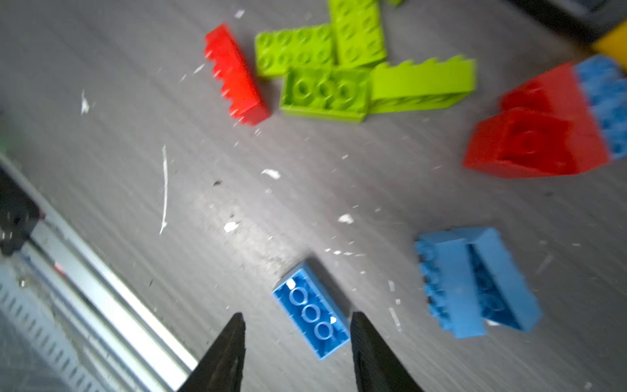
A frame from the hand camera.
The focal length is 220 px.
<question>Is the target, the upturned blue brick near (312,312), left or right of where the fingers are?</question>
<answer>Right</answer>
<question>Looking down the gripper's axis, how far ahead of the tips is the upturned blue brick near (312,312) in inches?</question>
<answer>Roughly 2.2 inches</answer>
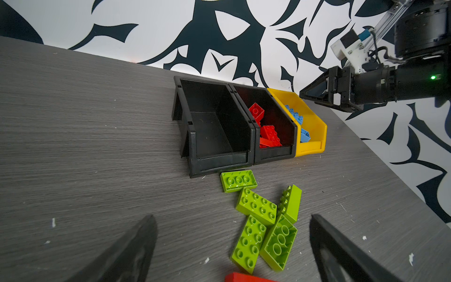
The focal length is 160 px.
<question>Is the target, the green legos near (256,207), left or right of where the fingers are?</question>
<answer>Right</answer>
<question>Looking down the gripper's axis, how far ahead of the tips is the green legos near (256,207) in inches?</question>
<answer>Roughly 4.5 inches</answer>
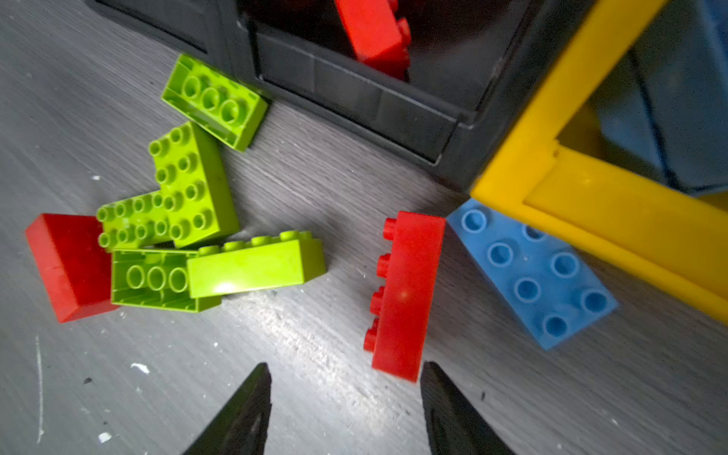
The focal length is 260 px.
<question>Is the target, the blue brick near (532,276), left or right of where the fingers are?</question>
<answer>Right</answer>
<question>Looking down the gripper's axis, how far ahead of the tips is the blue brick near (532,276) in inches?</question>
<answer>Roughly 0.9 inches</answer>
